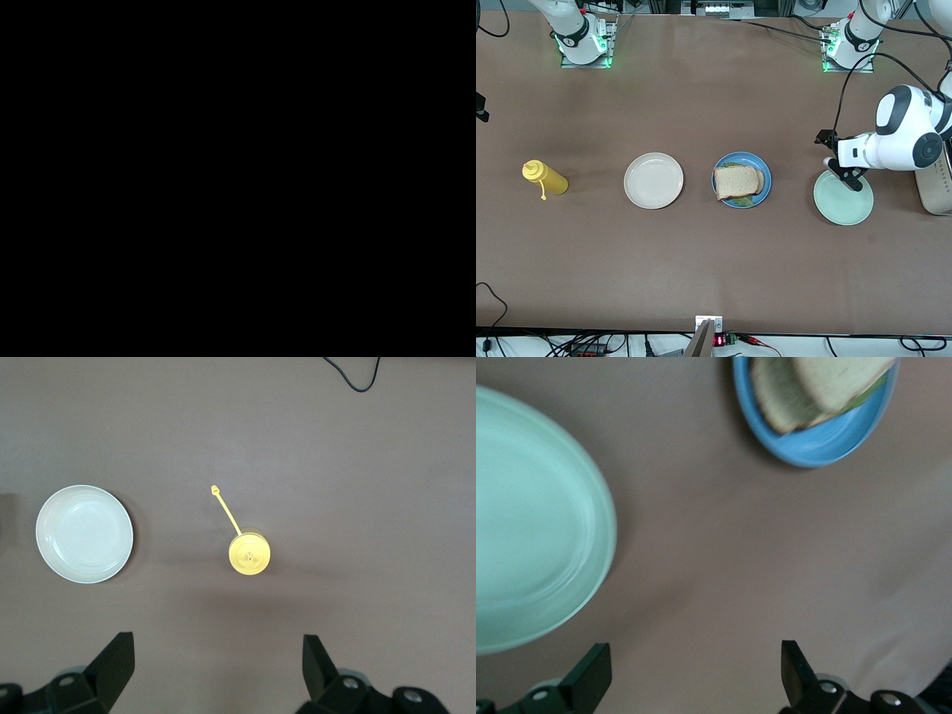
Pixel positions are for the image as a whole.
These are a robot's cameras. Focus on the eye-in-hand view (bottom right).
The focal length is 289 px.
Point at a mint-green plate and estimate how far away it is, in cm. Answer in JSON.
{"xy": [528, 521], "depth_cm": 23.4}
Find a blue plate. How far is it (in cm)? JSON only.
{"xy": [833, 441], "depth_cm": 33.0}
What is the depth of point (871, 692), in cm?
54.2
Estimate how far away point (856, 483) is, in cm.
37.8
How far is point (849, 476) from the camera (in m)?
0.371
